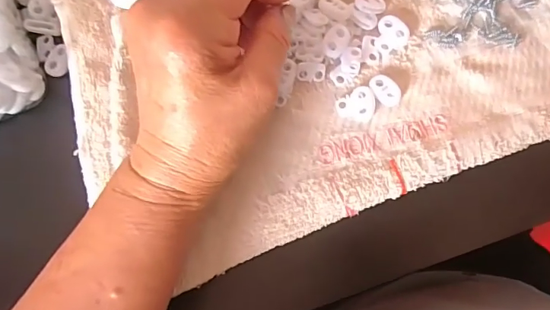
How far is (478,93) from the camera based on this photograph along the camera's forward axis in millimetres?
262

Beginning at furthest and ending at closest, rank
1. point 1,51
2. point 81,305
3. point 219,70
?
1. point 1,51
2. point 81,305
3. point 219,70

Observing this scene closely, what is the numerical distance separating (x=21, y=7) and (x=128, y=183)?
0.184 m

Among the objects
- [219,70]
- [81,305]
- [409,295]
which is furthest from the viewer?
[409,295]

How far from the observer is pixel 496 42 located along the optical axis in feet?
0.869

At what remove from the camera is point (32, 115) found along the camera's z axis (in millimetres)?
329

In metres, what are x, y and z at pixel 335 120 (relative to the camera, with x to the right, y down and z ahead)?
(0.039, -0.022, 0.275)

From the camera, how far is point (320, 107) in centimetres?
27.9

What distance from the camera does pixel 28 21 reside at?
317mm

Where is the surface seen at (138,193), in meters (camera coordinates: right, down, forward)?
(-0.065, 0.018, 0.224)

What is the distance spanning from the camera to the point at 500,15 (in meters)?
0.270

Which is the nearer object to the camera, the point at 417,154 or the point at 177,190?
the point at 177,190

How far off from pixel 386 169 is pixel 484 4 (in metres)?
0.131

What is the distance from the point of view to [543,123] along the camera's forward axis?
0.812 feet

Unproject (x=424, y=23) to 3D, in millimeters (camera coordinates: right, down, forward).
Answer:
(99, -88, 277)

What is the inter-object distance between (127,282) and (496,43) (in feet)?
0.835

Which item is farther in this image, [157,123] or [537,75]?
[537,75]

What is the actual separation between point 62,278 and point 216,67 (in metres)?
0.127

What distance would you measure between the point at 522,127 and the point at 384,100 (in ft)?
0.283

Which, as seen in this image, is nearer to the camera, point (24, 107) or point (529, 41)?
point (529, 41)

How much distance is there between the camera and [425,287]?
14.09 inches

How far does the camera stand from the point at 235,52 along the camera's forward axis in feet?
0.667
